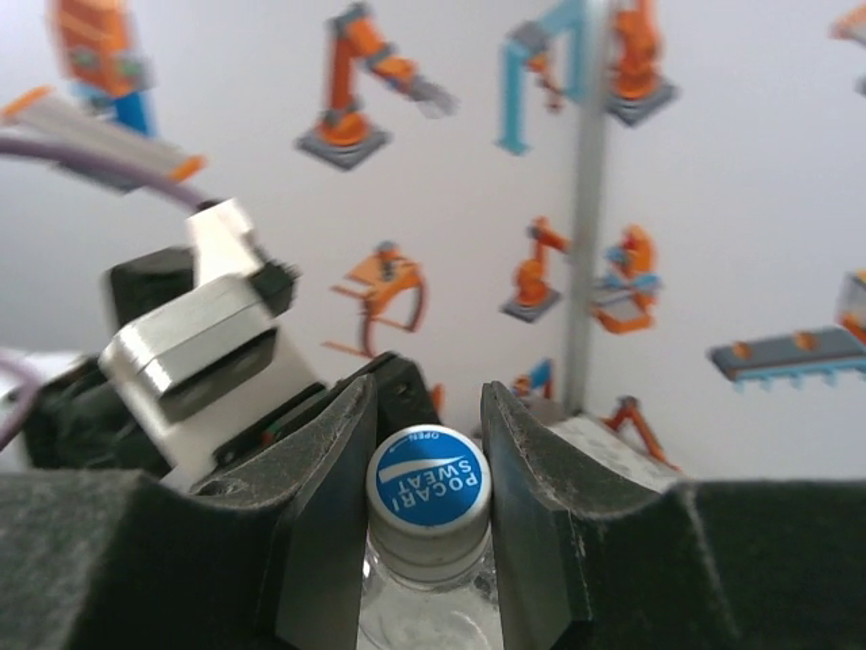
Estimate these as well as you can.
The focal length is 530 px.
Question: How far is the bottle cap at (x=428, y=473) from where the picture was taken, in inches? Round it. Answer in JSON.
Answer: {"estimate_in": 5}

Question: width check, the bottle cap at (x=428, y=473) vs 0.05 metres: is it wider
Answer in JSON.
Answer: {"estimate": false}

